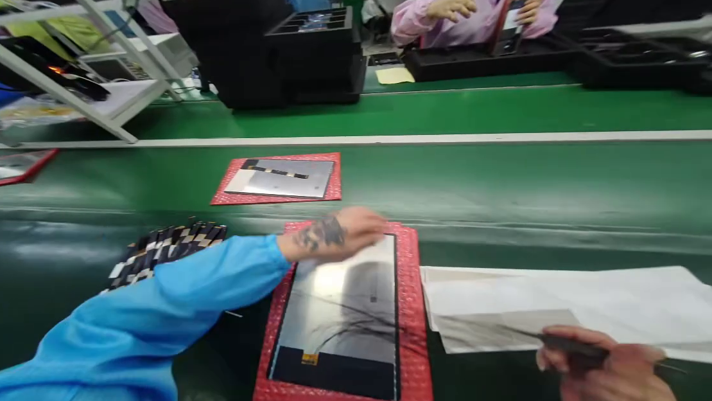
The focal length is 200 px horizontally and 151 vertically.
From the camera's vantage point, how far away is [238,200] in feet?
1.375

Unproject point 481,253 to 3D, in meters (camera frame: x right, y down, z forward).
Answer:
(0.208, 0.118, 0.360)

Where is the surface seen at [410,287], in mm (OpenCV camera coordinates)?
(74, 160, 284)

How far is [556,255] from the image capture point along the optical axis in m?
0.364

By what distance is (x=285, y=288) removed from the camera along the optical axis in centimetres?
27.6

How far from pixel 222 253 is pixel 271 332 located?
0.161 m

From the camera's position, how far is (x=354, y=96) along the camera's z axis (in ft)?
2.176

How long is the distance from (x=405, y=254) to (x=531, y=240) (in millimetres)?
220

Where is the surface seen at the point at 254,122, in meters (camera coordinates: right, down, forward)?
(-0.379, -0.384, 0.710)

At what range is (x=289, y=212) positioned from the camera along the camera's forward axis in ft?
1.328

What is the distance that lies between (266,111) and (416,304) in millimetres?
858

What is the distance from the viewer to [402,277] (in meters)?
0.289

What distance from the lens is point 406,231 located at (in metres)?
0.335

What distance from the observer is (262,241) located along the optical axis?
0.707ft

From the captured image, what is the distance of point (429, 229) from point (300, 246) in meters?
0.241

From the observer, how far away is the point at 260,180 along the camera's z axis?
45.6 cm
